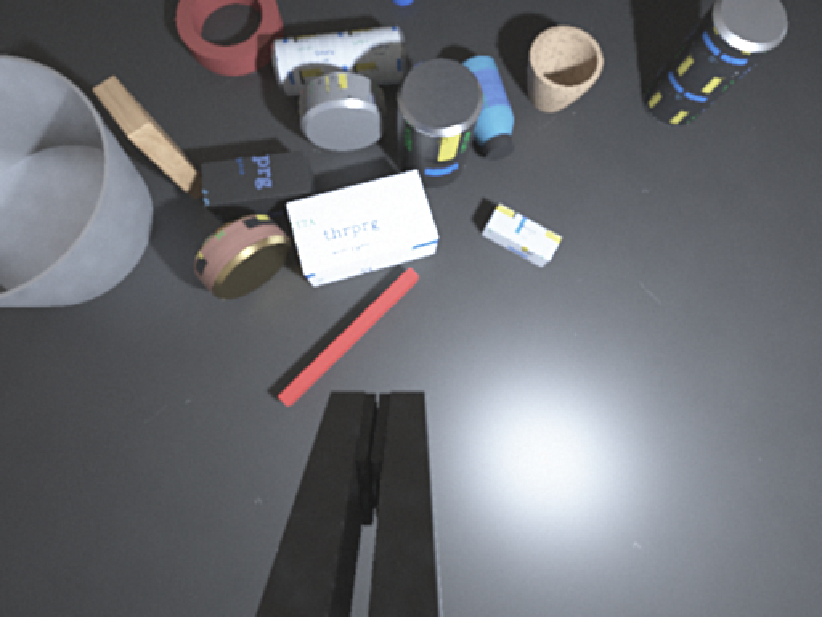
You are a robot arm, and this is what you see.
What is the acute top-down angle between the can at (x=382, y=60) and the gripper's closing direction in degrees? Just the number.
9
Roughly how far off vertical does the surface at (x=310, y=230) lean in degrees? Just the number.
90
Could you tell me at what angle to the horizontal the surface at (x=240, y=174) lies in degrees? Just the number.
0
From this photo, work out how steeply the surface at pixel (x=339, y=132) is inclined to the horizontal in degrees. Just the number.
90
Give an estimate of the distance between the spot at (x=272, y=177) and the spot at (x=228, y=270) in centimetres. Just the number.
10.8
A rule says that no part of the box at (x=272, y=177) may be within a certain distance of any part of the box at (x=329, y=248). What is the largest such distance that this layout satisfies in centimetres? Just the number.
0.7
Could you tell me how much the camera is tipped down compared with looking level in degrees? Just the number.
80
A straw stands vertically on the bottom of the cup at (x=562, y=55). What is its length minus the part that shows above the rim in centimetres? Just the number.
5.1
